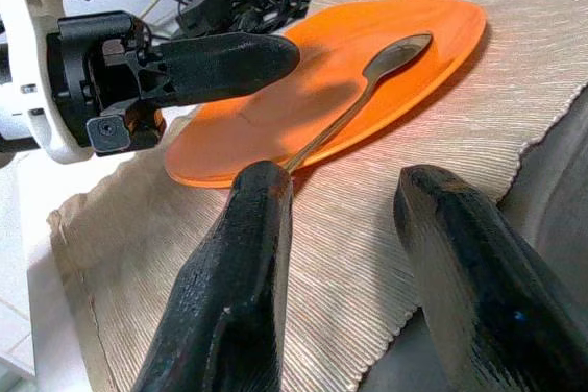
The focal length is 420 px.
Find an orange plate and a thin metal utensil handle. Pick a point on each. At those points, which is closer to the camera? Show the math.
Orange plate: at (265, 125), depth ≈ 30.7 cm
Thin metal utensil handle: at (295, 162), depth ≈ 22.5 cm
Depths: 22.5 < 30.7
Answer: thin metal utensil handle
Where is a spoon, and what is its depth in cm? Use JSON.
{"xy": [403, 50], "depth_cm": 27.5}
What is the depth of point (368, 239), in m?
0.17
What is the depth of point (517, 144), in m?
0.17
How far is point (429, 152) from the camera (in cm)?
19.8
